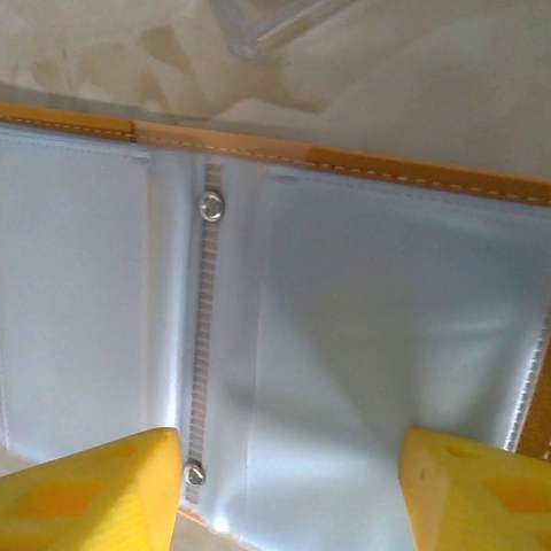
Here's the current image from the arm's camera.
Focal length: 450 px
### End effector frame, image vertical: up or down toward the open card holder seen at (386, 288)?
up

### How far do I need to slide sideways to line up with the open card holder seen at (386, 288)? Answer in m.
right: 0.017 m

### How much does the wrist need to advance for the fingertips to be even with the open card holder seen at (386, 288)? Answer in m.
0.007 m

